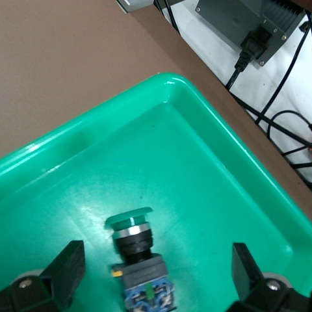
Question: The green button at (138, 257) and point (143, 10): which of them is farther from the lens? Reply in plain English.
Answer: It would be point (143, 10).

Question: the camera and point (73, 216) more than 10 centimeters apart?
Answer: Yep

Question: Nearer to camera: point (181, 283), or point (227, 45)? Reply in plain English.
Answer: Point (181, 283) is closer to the camera.

